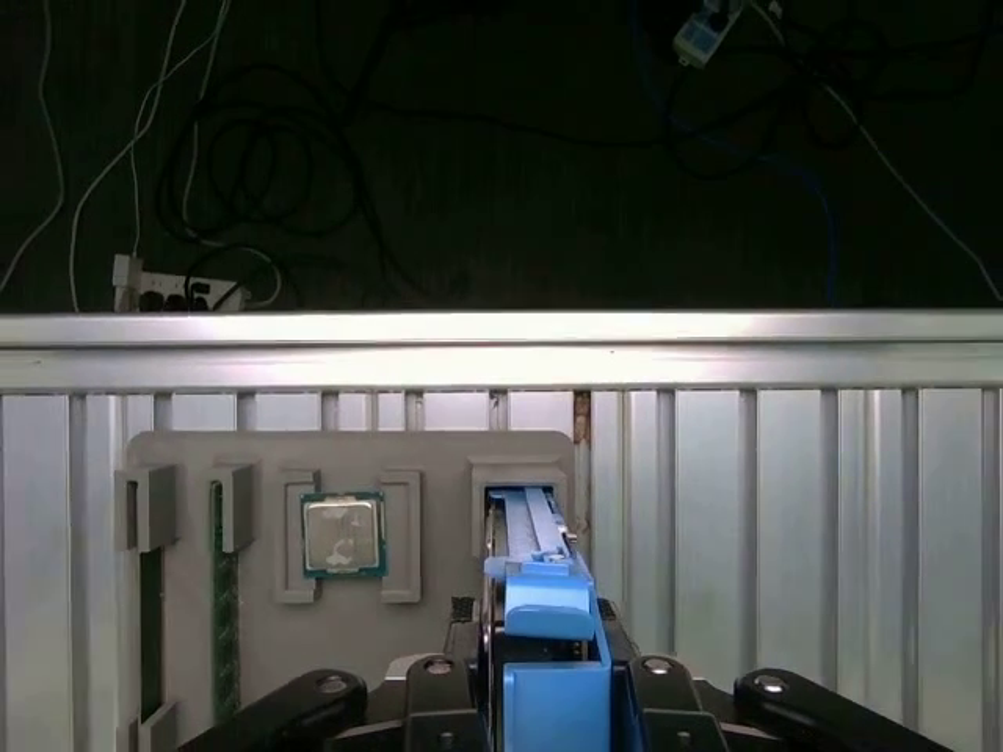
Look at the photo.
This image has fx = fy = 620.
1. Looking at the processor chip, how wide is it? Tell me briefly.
Around 1.4 inches, I'd say.
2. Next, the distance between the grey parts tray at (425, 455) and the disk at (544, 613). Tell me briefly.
About 6.4 inches apart.
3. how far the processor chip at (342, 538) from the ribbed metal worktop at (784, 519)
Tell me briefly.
8.2 inches
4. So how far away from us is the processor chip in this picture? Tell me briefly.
About 10.7 inches.
